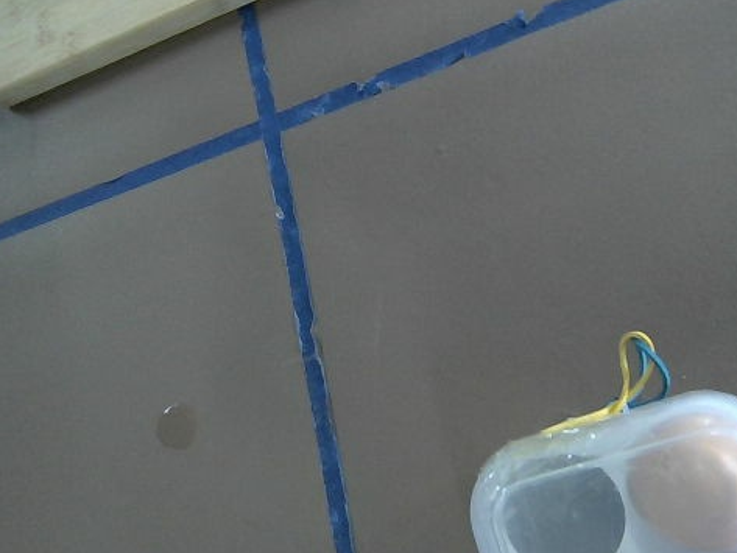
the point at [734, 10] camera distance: 281 millimetres
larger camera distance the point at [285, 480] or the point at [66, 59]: the point at [66, 59]
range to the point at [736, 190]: 272 millimetres
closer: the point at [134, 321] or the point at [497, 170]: the point at [497, 170]
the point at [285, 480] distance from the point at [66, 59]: 254 millimetres
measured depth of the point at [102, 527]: 366 millimetres
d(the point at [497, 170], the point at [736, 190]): 96 millimetres
